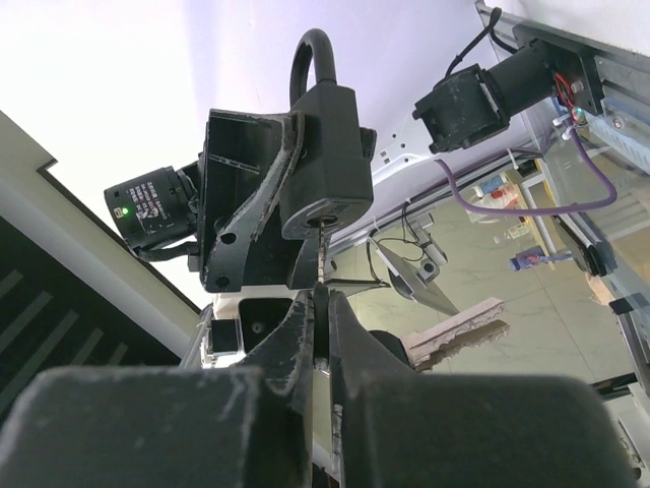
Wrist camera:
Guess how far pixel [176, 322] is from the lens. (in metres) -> 2.219 m.
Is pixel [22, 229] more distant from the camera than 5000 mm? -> No.
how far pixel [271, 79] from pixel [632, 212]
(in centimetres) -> 63.3 cm.
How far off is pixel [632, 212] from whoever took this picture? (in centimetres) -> 47.2 cm.
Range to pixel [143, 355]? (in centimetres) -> 212.6 cm.
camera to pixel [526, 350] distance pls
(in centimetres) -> 256.8 cm.
